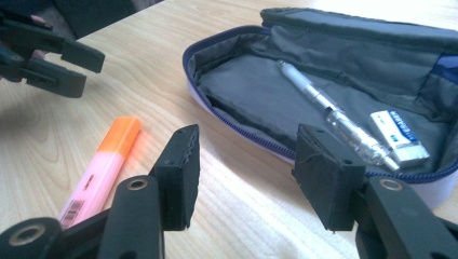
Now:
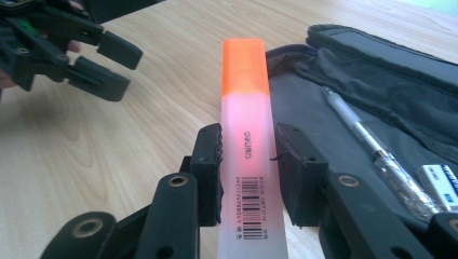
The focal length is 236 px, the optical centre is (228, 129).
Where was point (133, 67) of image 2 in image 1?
[98, 70]
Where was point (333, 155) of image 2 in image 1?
[286, 119]
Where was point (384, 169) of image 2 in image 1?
[334, 123]
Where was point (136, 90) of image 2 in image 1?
[104, 90]
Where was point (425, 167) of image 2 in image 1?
[373, 115]
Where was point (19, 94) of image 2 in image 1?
out of view
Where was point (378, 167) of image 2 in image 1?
[330, 123]
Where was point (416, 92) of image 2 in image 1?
[362, 49]
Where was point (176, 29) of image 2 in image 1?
[145, 35]
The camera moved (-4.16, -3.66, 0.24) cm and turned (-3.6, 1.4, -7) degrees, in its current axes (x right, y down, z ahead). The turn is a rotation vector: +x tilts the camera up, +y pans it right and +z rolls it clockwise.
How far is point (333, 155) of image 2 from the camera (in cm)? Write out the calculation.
In image 1: (286, 119)
Lens distortion: small
With the camera's turn undone = (286, 119) rotated by (3.6, -1.4, 7) degrees = (282, 111)
Parallax in x = 282 - 333 = -51 px
Pixels from centre = 282 - 228 = 54 px
Depth = (focal length * move right - pixels from centre * move ahead) / parallax = (236 * (-4.16) - 54 * 0.24) / (-51) = (-981.76 - 12.96) / (-51) = -994.72 / (-51) = 19.5 cm
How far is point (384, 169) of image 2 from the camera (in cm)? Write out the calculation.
In image 1: (334, 123)
Lens distortion: small
With the camera's turn undone = (334, 123) rotated by (3.6, -1.4, 7) degrees = (328, 121)
Parallax in x = 328 - 384 = -56 px
Pixels from centre = 328 - 228 = 100 px
Depth = (focal length * move right - pixels from centre * move ahead) / parallax = (236 * (-4.16) - 100 * 0.24) / (-56) = (-981.76 - 24) / (-56) = -1005.76 / (-56) = 18.0 cm
